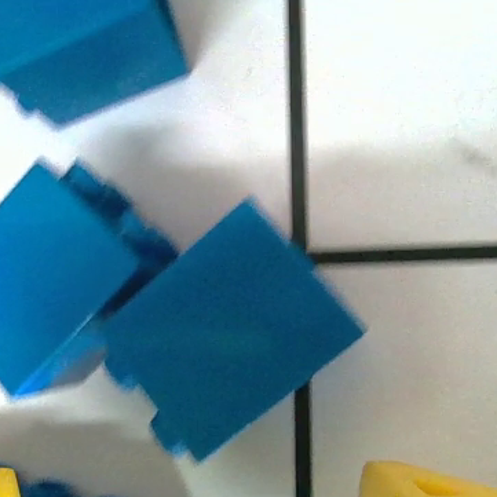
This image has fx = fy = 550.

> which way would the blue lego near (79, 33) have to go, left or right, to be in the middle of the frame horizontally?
right
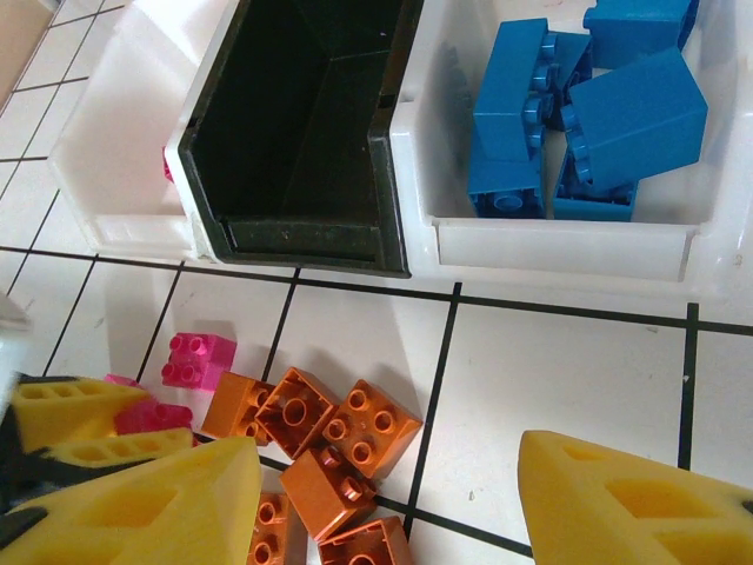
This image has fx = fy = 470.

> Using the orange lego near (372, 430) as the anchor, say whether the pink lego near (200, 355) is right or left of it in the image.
left
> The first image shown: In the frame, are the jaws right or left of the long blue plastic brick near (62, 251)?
right
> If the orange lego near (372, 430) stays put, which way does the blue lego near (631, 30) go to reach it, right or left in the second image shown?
left
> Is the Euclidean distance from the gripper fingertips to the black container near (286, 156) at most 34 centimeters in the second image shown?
Yes.
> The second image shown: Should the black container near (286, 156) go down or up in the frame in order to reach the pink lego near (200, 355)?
down
